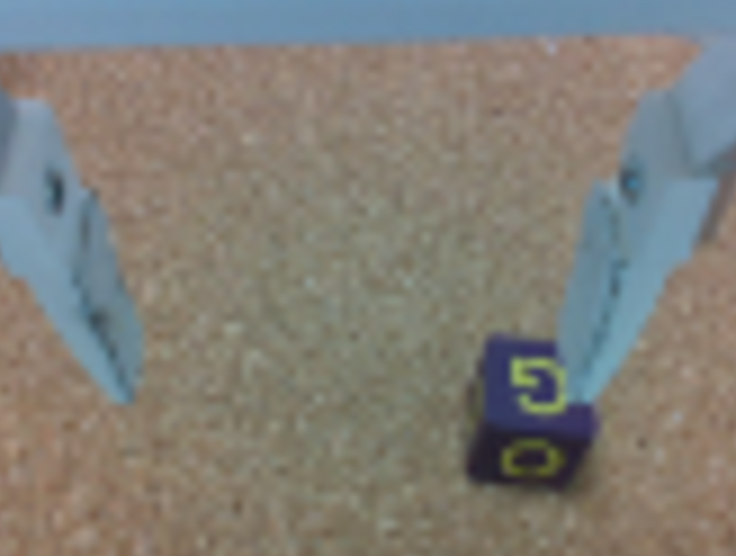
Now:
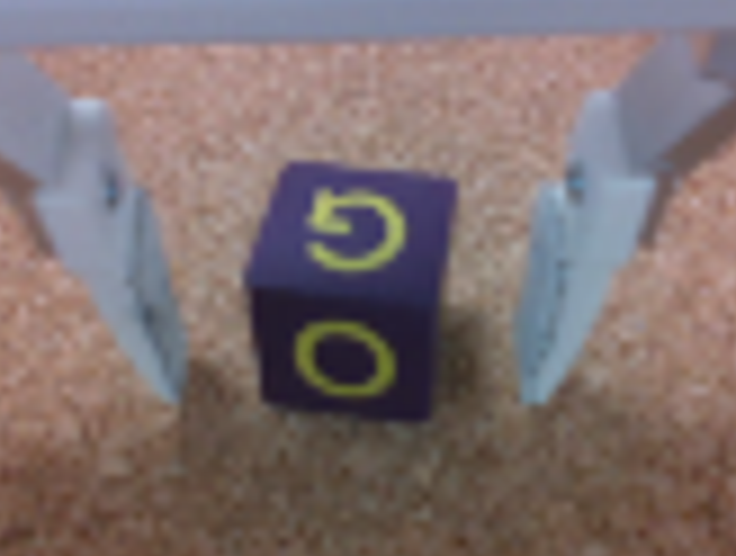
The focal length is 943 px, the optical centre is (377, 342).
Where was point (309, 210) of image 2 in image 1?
[510, 372]
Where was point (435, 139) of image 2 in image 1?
[529, 277]
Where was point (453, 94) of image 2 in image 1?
[534, 240]
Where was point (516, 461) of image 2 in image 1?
[620, 513]
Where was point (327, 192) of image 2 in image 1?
[517, 359]
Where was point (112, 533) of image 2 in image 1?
out of view
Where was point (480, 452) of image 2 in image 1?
[599, 508]
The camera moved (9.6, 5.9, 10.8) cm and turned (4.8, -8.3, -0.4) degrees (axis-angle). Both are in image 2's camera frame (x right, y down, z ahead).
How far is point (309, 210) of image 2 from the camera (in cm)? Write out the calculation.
Match in image 1: (510, 372)
Lens distortion: small
Without the rotation = (510, 372) rotated by (-4.8, 8.3, 0.4) degrees = (654, 455)
Shift in x = 654 - 309 = 345 px
Pixels from centre = 654 - 377 = 277 px
Depth = (focal length × move right - pixels from centre × move ahead) / shift = (943 × 9.6 - 277 × 10.8) / 345 = (9052.8 - 2991.6) / 345 = 6061.2 / 345 = 17.6 cm
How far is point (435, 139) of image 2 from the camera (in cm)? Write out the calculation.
Match in image 1: (529, 277)
Lens distortion: small
Without the rotation = (529, 277) rotated by (-4.8, 8.3, 0.4) degrees = (673, 357)
Shift in x = 673 - 435 = 238 px
Pixels from centre = 673 - 377 = 296 px
Depth = (focal length × move right - pixels from centre × move ahead) / shift = (943 × 9.6 - 296 × 10.8) / 238 = (9052.8 - 3196.8) / 238 = 5856 / 238 = 24.6 cm
